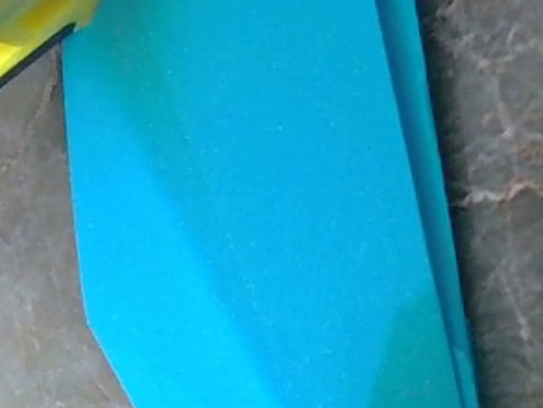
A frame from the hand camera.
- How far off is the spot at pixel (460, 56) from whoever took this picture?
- about 7.3 cm
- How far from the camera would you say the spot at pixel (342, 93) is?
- about 8.7 cm
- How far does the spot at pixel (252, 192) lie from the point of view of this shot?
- about 10.3 cm
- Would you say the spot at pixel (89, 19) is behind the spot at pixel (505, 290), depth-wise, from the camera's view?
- yes
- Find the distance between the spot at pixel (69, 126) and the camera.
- about 15.2 cm
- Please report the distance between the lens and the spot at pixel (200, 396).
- about 12.2 cm
